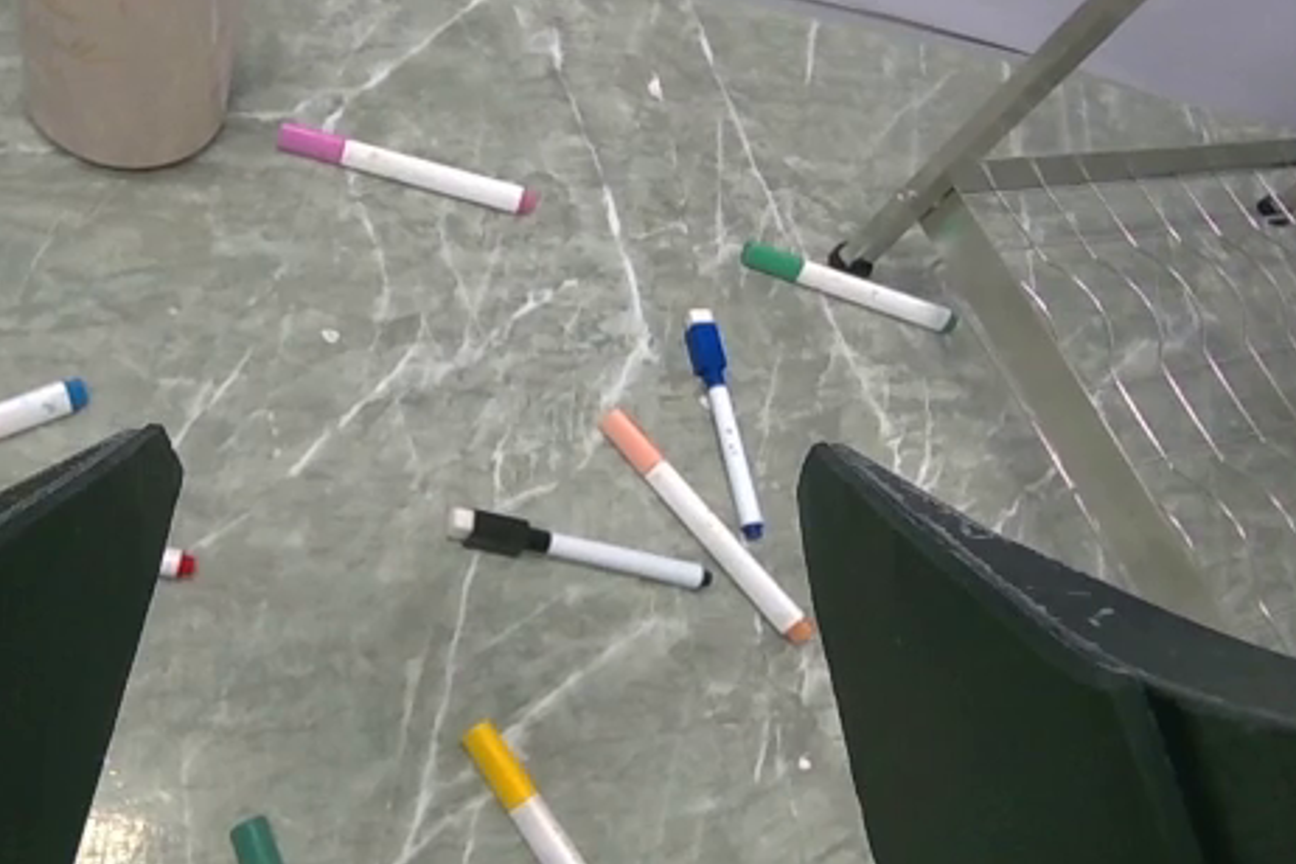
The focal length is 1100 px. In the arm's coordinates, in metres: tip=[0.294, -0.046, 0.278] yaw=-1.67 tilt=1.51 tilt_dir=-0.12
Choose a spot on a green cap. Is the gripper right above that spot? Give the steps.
Green cap: pixel (259, 856)
Where the gripper would land: (253, 832)
Offset right in the image ≈ 0.003 m
Offset up in the image ≈ -0.007 m
Image right, in the arm's axes = (cos(yaw), sin(yaw)) = (cos(-1.67), sin(-1.67)) = (-0.099, -0.995)
Image up, in the arm's axes = (-sin(yaw), cos(yaw)) = (0.995, -0.099)
Move = offset right × image right + offset up × image up = 0.003 × (-0.099, -0.995) + (-0.007) × (0.995, -0.099) = (-0.007, -0.002) m
Target = tip + move = (0.294, -0.046) + (-0.007, -0.002) = (0.287, -0.048) m
Length of the move = √((-0.007)² + (-0.002)²) = 0.007 m
Lined up (within 0.02 m)? 0.007 < 0.02, so yes
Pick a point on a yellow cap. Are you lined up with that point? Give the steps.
Yellow cap: pixel (503, 772)
Where the gripper would land: (253, 832)
Offset right in the image ≈ 0.082 m
Offset up in the image ≈ 0.026 m
Image right, in the arm's axes = (cos(yaw), sin(yaw)) = (cos(-1.67), sin(-1.67)) = (-0.099, -0.995)
Image up, in the arm's axes = (-sin(yaw), cos(yaw)) = (0.995, -0.099)
Move = offset right × image right + offset up × image up = 0.082 × (-0.099, -0.995) + 0.026 × (0.995, -0.099) = (0.018, -0.084) m
Target = tip + move = (0.294, -0.046) + (0.018, -0.084) = (0.312, -0.130) m
Length of the move = √(0.018² + (-0.084)²) = 0.086 m
Lined up (within 0.02 m)? 0.086 ≥ 0.02, so no
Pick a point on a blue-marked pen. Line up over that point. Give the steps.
Blue-marked pen: pixel (708, 354)
Where the gripper would land: (253, 832)
Offset right in the image ≈ 0.173 m
Offset up in the image ≈ 0.217 m
Image right, in the arm's axes = (cos(yaw), sin(yaw)) = (cos(-1.67), sin(-1.67)) = (-0.099, -0.995)
Image up, in the arm's axes = (-sin(yaw), cos(yaw)) = (0.995, -0.099)
Move = offset right × image right + offset up × image up = 0.173 × (-0.099, -0.995) + 0.217 × (0.995, -0.099) = (0.199, -0.194) m
Target = tip + move = (0.294, -0.046) + (0.199, -0.194) = (0.493, -0.240) m
Length of the move = √(0.199² + (-0.194)²) = 0.278 m
Lined up before the move (within 0.02 m)? 0.278 ≥ 0.02, so no
